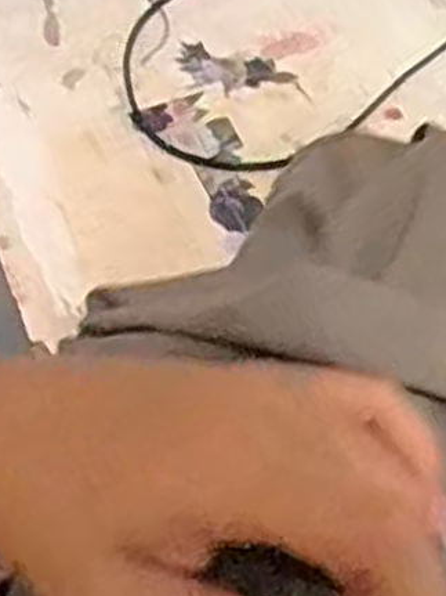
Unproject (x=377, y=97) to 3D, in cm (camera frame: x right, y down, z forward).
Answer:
(8.0, -10.3, 53.7)

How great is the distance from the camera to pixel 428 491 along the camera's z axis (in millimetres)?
252

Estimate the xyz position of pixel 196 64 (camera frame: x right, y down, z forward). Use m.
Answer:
(-0.013, -0.122, 0.554)

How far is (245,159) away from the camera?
515mm

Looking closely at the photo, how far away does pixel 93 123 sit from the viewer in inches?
20.98

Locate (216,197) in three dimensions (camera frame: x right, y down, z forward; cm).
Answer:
(-0.3, -4.8, 50.3)

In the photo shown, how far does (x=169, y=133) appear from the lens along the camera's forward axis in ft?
1.729

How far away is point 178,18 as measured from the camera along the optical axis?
1.883 feet

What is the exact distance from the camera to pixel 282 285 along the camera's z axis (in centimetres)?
33.6

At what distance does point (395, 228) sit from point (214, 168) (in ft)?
0.552

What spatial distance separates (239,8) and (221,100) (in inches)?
2.72

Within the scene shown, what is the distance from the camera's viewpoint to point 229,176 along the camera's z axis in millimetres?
510

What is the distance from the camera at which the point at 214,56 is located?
0.560 m

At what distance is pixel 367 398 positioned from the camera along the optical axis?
10.28 inches
